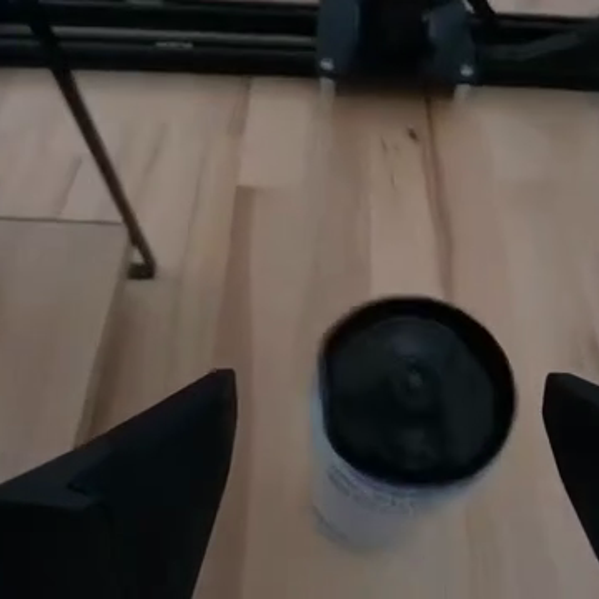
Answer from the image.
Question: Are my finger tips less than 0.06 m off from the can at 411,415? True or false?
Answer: true

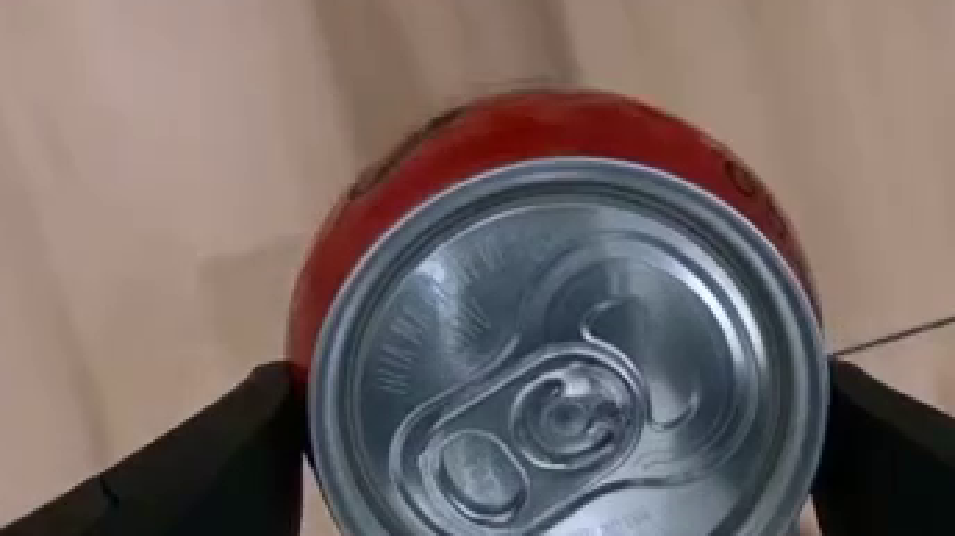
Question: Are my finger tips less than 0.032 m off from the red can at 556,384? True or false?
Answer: true

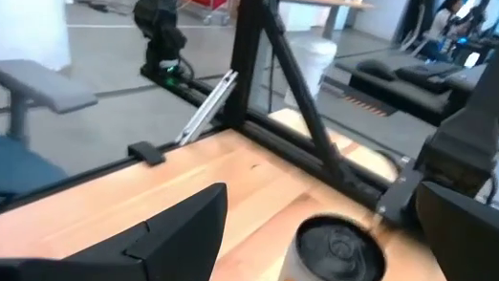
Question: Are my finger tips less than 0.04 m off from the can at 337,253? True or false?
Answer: false

